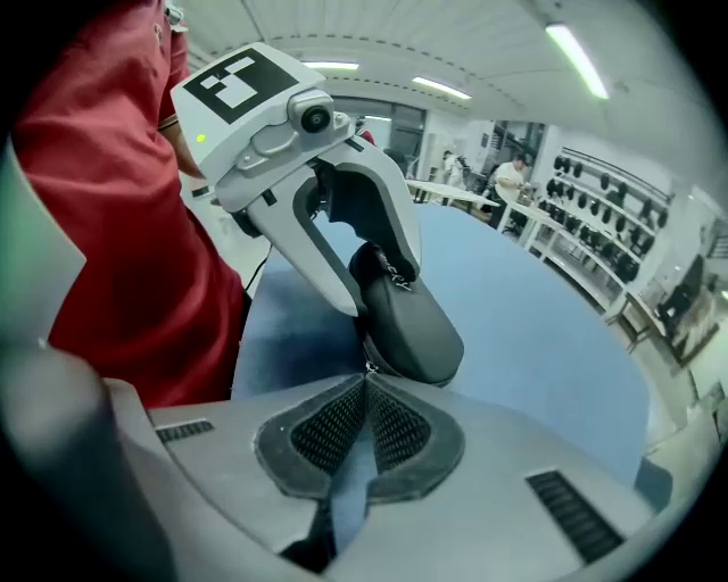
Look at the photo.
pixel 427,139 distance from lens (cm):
382.4
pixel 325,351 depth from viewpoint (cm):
15.7
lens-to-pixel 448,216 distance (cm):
50.7
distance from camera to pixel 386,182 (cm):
11.1
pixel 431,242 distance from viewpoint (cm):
35.0
